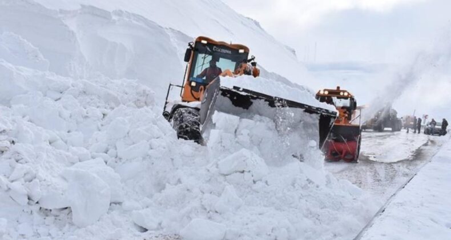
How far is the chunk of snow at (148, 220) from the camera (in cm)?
373.6
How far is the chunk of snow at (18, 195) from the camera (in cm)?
335.0
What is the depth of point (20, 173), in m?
3.47
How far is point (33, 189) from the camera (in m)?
3.41
